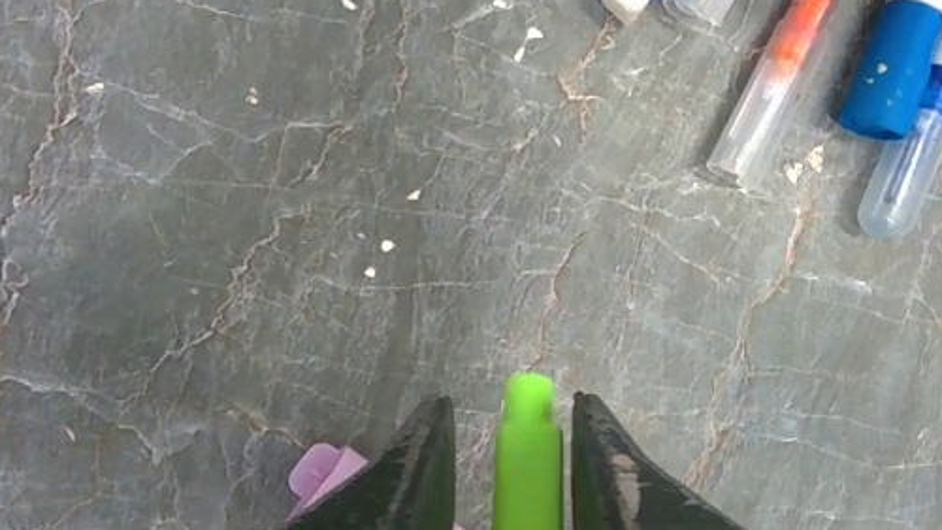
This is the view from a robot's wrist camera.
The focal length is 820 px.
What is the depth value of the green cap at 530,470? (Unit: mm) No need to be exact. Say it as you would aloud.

One hundred thirty-five millimetres

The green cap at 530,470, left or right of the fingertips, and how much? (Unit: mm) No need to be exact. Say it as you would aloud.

Three millimetres right

